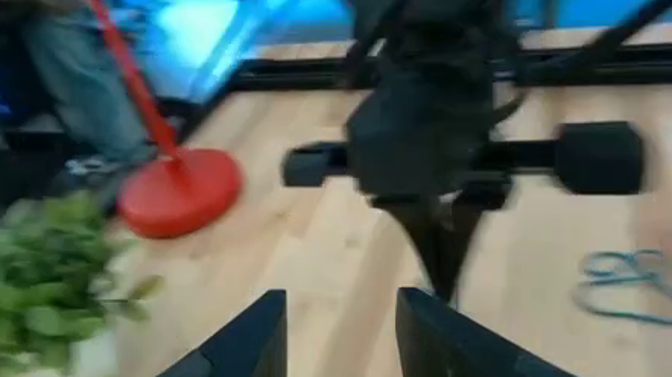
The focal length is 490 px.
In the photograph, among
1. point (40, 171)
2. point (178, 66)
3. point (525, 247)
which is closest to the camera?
point (525, 247)

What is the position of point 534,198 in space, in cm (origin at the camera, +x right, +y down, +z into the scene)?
(19.2, 1.1, 49.4)

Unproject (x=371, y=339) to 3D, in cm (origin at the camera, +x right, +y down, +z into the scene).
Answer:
(2.8, 12.0, 38.5)

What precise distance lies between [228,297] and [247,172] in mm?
208

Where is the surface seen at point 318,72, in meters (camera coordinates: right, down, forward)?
(-0.029, -0.182, 0.795)

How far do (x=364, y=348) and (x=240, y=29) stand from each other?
3.684 metres

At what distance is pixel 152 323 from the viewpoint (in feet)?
1.416

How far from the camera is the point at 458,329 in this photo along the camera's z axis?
0.084 meters

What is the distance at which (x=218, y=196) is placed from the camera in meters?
0.540

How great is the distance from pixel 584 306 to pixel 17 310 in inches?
15.79

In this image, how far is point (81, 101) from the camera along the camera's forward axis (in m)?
2.233

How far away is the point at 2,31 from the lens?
1784 millimetres

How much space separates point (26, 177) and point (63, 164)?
0.193m

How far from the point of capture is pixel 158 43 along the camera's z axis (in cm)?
383.5

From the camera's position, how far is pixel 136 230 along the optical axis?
0.538 metres

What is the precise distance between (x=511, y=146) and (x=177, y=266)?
356 mm

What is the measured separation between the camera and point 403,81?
0.241 meters

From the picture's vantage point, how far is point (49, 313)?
0.975 feet

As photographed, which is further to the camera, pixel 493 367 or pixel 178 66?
pixel 178 66

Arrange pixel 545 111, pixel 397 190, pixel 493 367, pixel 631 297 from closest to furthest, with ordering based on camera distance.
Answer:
1. pixel 493 367
2. pixel 397 190
3. pixel 631 297
4. pixel 545 111

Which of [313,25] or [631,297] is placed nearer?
[631,297]

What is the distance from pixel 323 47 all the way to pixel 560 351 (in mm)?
674

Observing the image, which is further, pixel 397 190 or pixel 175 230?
pixel 175 230
